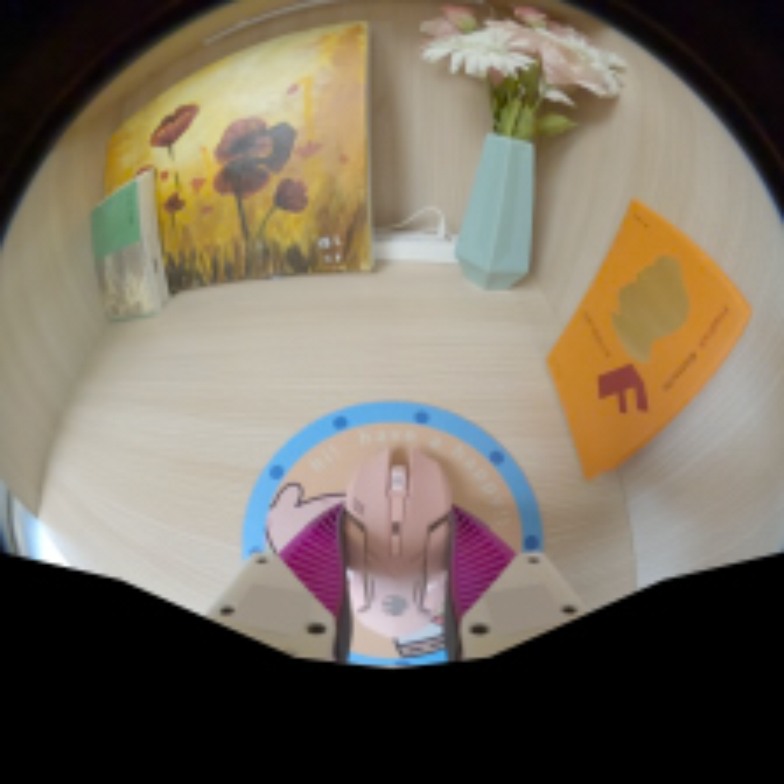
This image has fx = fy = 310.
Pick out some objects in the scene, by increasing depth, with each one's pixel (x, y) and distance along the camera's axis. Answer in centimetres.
- light blue vase: [495, 236]; 28.9 cm
- white power strip: [390, 246]; 39.0 cm

